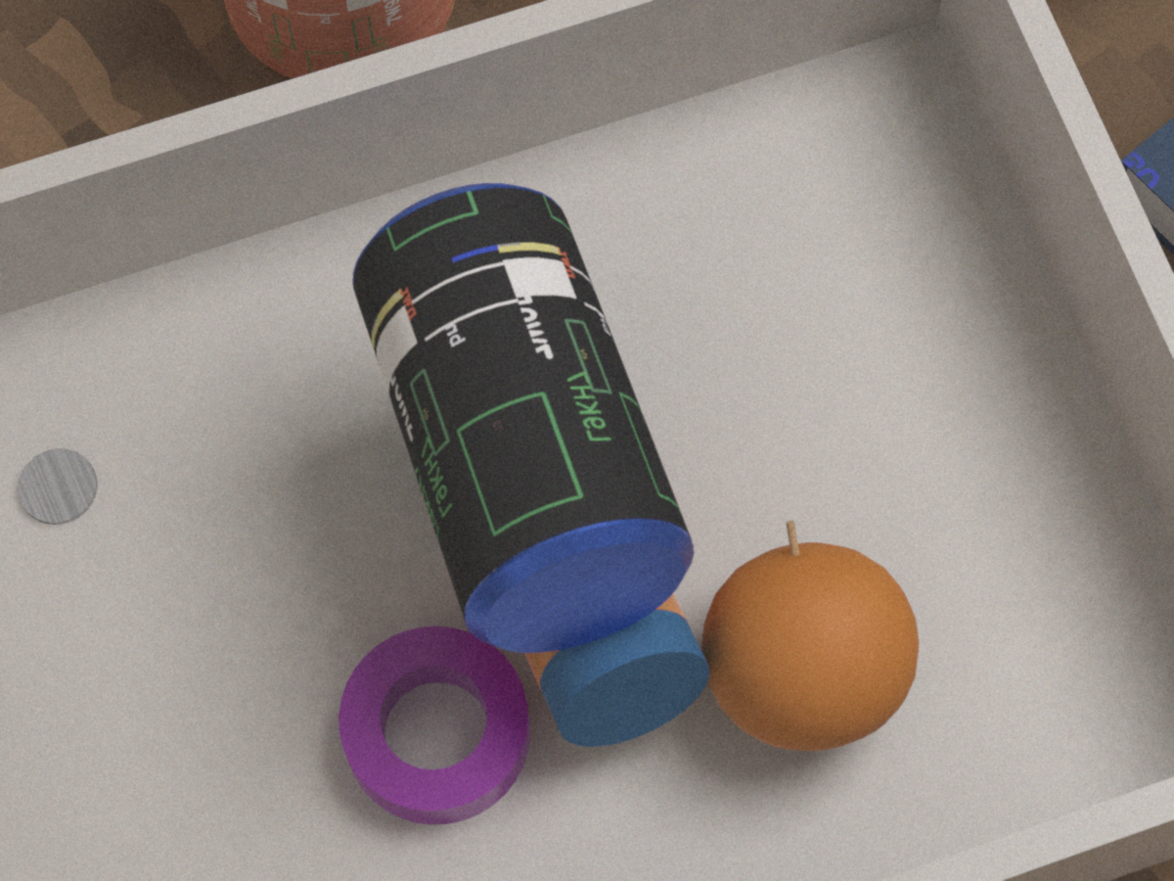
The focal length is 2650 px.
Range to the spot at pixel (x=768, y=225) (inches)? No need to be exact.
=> 34 inches.
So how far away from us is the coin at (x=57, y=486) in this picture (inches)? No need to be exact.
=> 33 inches.
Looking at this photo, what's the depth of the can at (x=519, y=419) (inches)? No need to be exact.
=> 28 inches.
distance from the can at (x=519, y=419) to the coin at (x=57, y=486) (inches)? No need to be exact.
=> 8 inches.
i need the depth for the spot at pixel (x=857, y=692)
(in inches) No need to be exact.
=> 30 inches.
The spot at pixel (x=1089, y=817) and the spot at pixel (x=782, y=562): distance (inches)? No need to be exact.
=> 5 inches.
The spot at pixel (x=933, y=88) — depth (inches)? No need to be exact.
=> 35 inches.
